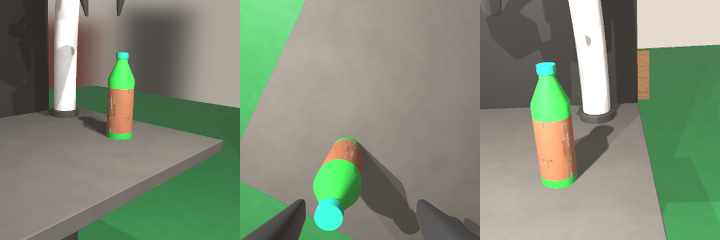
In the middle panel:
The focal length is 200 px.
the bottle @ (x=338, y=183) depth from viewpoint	9.5 in
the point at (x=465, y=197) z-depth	16.6 in
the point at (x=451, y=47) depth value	14.7 in
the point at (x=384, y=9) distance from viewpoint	14.4 in
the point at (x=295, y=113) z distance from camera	15.9 in
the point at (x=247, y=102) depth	43.7 in
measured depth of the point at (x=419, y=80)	15.2 in
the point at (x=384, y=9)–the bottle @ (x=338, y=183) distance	12.3 in
